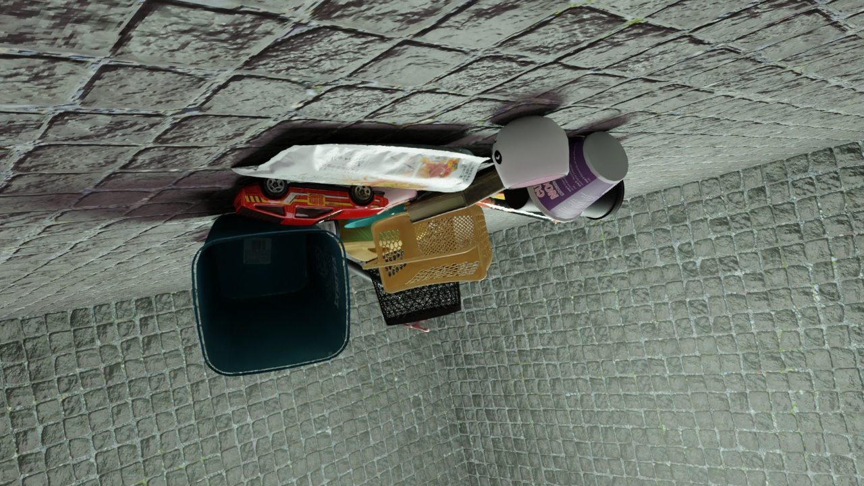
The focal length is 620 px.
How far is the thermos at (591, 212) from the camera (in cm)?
108.7
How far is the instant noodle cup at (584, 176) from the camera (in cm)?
96.7
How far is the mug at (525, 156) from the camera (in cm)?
75.2
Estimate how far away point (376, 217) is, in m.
1.06
